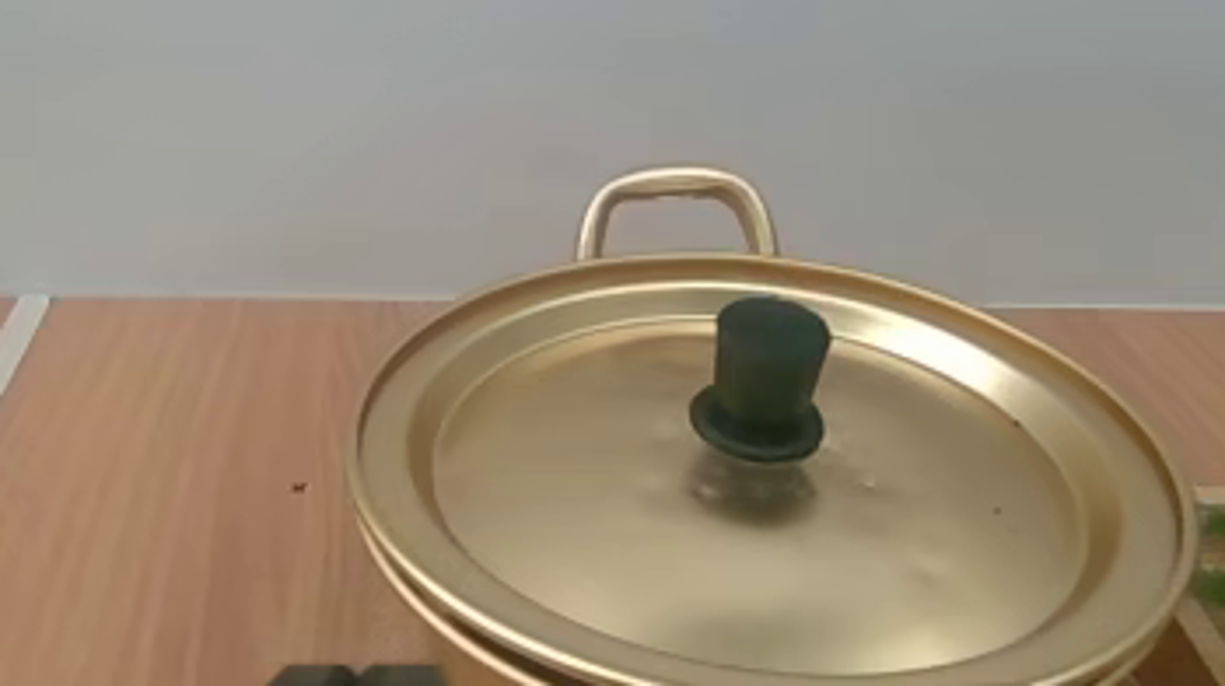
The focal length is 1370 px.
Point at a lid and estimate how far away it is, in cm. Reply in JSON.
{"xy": [705, 498], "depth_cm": 26.2}
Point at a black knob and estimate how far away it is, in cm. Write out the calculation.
Pixel: (757, 418)
Opposite edges: (751, 461), (769, 297)
Size in pixels = √((769 - 751)² + (461 - 297)²) = 165 px
Physical size ≈ 3.3 cm
Depth = focal length · physical size / size in pixels = 1370 · 3.3 / 165 = 27.4 cm
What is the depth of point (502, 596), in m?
0.241
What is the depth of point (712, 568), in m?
0.247
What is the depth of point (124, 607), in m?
0.344
